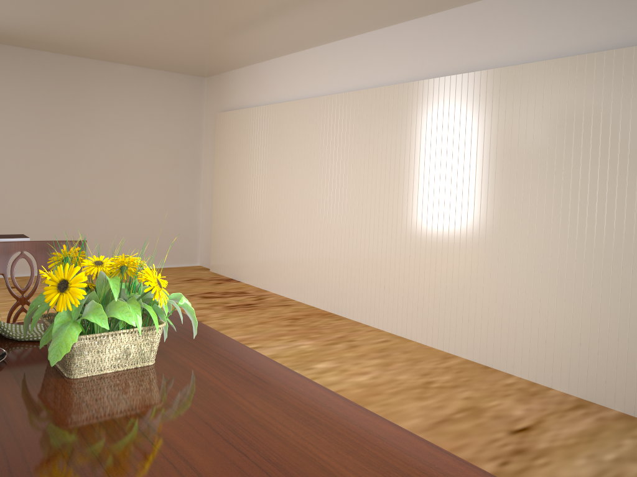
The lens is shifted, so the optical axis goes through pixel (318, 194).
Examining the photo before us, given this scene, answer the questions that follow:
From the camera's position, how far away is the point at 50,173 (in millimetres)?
6079

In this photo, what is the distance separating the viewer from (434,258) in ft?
13.0

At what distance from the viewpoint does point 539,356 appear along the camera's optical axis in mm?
3306

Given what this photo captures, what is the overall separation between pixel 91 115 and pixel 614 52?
537 centimetres

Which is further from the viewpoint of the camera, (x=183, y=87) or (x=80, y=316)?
(x=183, y=87)

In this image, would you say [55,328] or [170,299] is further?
[170,299]

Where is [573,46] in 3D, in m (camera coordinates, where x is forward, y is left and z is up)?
(3.25, -1.51, 0.87)

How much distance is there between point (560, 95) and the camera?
10.6 feet

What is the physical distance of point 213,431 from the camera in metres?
0.84

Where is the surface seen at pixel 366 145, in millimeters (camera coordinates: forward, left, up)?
(4570, -395, 407)

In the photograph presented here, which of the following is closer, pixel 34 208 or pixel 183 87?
pixel 34 208

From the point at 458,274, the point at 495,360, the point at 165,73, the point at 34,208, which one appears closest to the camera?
the point at 495,360

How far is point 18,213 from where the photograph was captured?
590 centimetres

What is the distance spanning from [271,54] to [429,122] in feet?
7.47

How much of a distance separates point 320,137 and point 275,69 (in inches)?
47.3

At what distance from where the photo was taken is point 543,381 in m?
3.28

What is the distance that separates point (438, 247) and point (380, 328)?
2.97ft

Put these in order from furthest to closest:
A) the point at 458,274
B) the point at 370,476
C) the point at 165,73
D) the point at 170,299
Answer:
the point at 165,73, the point at 458,274, the point at 170,299, the point at 370,476

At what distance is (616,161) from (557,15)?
0.99 metres

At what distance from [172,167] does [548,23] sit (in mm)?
4870

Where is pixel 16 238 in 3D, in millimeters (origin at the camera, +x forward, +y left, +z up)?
(2753, 1512, -219)

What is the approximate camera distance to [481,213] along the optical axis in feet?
12.0

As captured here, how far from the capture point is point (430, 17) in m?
4.13
